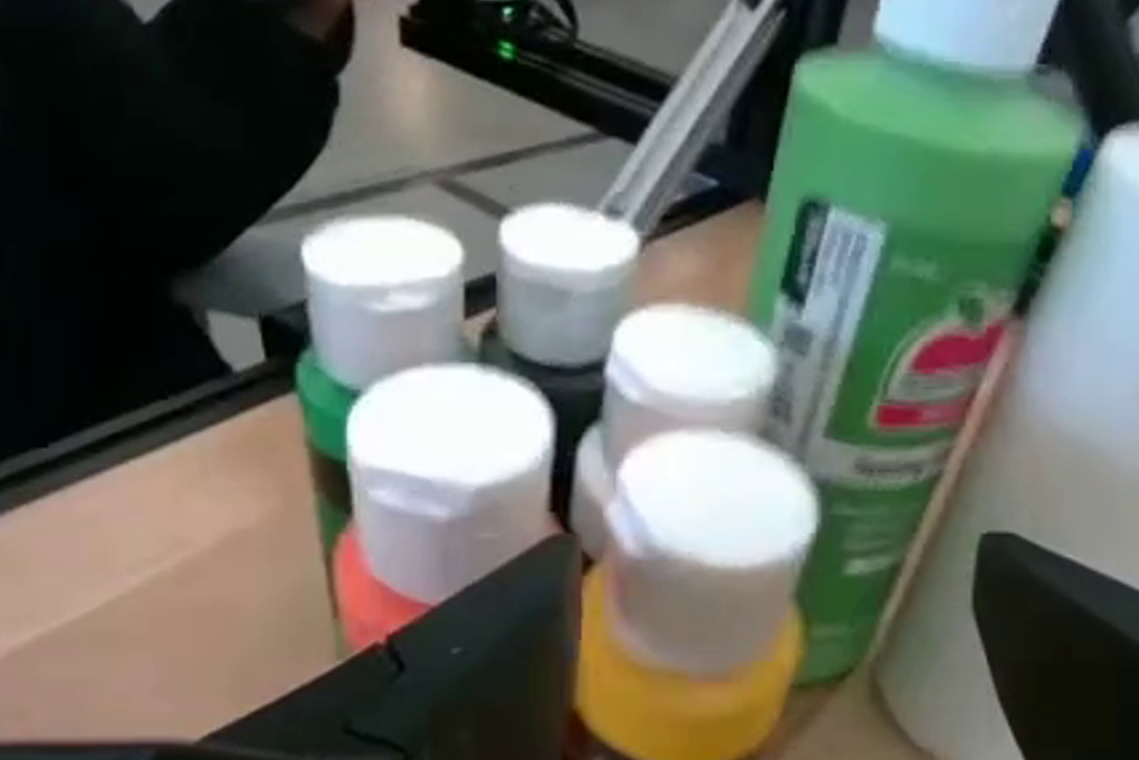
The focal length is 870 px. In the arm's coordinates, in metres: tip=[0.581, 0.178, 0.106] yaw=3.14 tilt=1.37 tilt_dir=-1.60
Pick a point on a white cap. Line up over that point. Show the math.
White cap: at (686, 636)
Going straight down, the gripper lands at: (775, 568)
Gap right in the picture: about -0.010 m
Gap up in the picture: about -0.006 m
Picture right, in the arm's axes = (cos(yaw), sin(yaw)) = (cos(3.14), sin(3.14)) = (-1.000, 0.002)
Picture up, in the arm's axes = (-sin(yaw), cos(yaw)) = (-0.002, -1.000)
Move = gap right * picture right + gap up * picture up = -0.010 * (-1.000, 0.002) + (-0.006) * (-0.002, -1.000) = (0.010, 0.006) m
New position = tip + move = (0.581, 0.178) + (0.010, 0.006) = (0.591, 0.184) m
Distance to move = sqrt(0.010^2 + 0.006^2) = 0.012 m
Lined up already (within 0.02 m)? 0.012 < 0.02, so yes
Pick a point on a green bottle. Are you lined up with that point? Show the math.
Green bottle: at (918, 310)
Going straight down, the gripper lands at: (775, 568)
Gap right in the picture: about 0.025 m
Gap up in the picture: about 0.049 m
Picture right, in the arm's axes = (cos(yaw), sin(yaw)) = (cos(3.14), sin(3.14)) = (-1.000, 0.002)
Picture up, in the arm's axes = (-sin(yaw), cos(yaw)) = (-0.002, -1.000)
Move = gap right * picture right + gap up * picture up = 0.025 * (-1.000, 0.002) + 0.049 * (-0.002, -1.000) = (-0.025, -0.049) m
New position = tip + move = (0.581, 0.178) + (-0.025, -0.049) = (0.556, 0.129) m
Distance to move = sqrt((-0.025)^2 + (-0.049)^2) = 0.055 m
Lined up (within 0.02 m)? 0.055 >= 0.02, so no
